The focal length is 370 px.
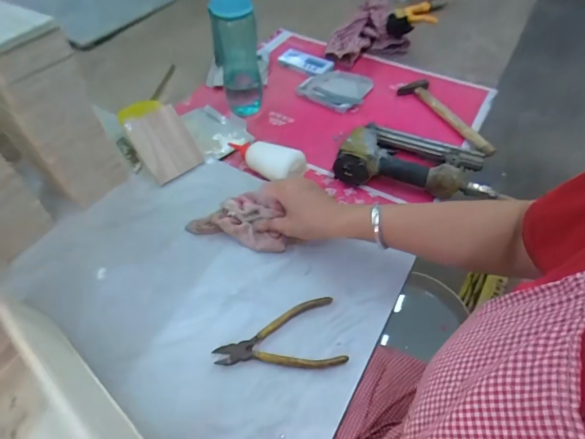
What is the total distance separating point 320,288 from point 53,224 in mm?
410

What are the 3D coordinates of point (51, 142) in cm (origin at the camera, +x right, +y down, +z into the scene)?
(-31.9, -10.2, 49.3)

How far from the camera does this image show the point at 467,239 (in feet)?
1.375

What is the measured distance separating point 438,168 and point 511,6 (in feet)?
2.847

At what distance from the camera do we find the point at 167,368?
1.414 ft

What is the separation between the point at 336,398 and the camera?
42.2cm

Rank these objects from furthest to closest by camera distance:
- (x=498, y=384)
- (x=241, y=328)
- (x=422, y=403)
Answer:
(x=241, y=328), (x=422, y=403), (x=498, y=384)

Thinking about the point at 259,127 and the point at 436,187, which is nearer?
the point at 436,187

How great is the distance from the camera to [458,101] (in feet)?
3.016

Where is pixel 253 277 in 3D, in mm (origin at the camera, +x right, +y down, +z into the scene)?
(-53, 79, 508)

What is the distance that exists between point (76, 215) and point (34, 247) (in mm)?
70

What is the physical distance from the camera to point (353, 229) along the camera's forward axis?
18.80 inches

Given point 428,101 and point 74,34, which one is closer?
point 428,101

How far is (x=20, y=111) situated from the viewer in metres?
0.452

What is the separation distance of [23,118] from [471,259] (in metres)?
0.560

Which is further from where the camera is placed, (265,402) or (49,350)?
(265,402)

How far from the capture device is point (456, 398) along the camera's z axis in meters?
0.224

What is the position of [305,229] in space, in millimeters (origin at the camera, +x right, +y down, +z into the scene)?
(17, 13, 490)

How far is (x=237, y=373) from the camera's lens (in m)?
0.431

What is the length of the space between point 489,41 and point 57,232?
3.782 ft

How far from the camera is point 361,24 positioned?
0.931 metres

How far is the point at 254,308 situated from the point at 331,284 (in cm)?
10.7

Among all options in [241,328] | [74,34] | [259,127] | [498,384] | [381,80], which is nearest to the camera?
[498,384]
